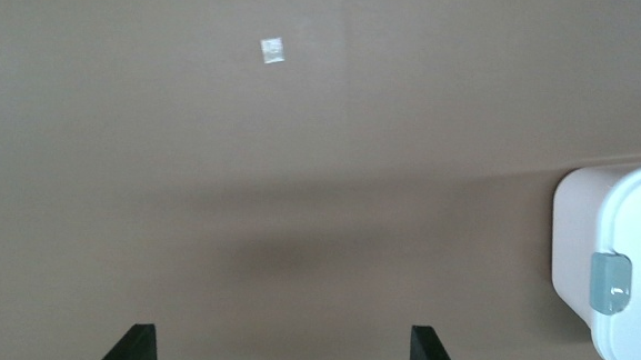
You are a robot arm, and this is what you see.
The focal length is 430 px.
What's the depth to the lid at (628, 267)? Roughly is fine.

Close to 443 millimetres.

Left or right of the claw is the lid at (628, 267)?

Right.

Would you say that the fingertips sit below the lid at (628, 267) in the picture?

Yes.

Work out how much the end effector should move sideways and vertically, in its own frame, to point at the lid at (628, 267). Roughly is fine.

The gripper should go 338 millimetres to the right and 60 millimetres down.

